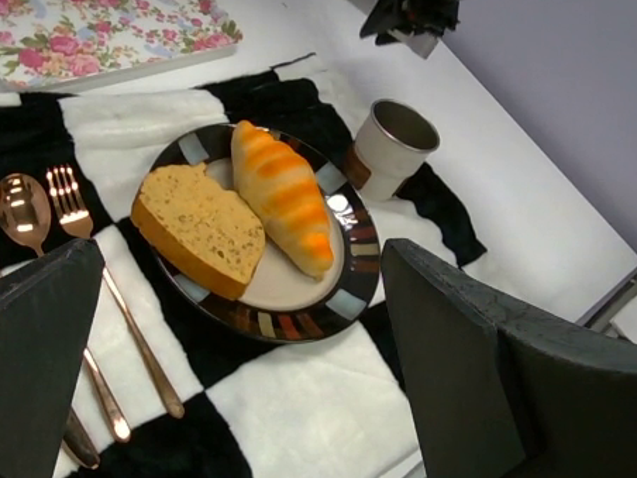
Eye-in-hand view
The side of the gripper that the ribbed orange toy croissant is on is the right.
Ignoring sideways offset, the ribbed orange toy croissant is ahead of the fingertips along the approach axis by 22.3 centimetres.
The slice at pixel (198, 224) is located 28.3 centimetres from the end effector's fingertips.
